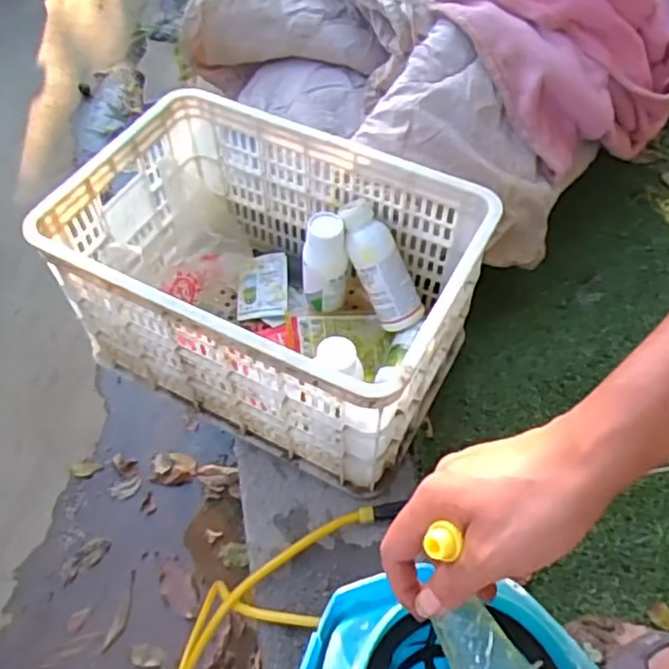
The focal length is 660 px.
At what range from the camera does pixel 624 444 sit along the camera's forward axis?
0.978 ft

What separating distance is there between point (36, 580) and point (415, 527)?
1.19m

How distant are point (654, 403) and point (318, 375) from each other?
437 millimetres

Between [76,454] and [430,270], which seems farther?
[76,454]

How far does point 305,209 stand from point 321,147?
140 millimetres

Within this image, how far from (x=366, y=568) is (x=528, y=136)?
0.69m

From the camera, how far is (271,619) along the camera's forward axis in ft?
2.66

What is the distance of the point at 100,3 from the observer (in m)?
2.49

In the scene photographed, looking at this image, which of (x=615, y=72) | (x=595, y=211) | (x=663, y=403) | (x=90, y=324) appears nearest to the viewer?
(x=663, y=403)

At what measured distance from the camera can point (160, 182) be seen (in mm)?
1016

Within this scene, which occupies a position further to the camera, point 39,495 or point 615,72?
point 39,495

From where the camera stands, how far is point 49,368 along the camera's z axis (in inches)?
61.39

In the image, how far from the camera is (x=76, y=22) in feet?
7.96

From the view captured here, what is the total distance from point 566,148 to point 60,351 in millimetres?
1231

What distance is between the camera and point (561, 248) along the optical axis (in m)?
1.18

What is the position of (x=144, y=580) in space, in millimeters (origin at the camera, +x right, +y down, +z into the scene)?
(-372, 481, 1284)

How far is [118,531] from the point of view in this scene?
133.4cm

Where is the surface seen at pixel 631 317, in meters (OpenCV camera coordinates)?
(0.515, -0.030, 1.138)

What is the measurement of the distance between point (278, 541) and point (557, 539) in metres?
0.63

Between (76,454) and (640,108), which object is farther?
(76,454)

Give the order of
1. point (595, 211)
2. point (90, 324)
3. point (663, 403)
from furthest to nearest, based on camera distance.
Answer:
point (595, 211)
point (90, 324)
point (663, 403)

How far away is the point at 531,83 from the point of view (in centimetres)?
98.5

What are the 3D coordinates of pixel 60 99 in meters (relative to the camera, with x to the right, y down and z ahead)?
(-0.902, -0.776, 2.163)
